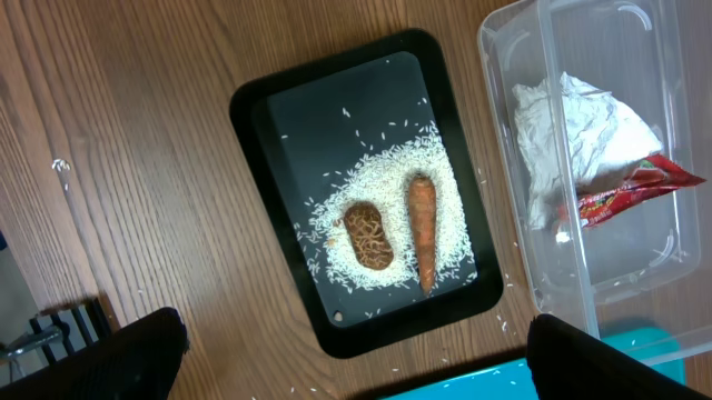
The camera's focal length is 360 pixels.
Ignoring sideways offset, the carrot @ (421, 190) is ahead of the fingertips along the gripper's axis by 0.234 m.
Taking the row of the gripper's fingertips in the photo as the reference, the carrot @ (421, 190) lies above it.
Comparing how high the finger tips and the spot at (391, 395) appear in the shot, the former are higher.
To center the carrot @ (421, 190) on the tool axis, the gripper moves 0.059 m right and 0.066 m down.
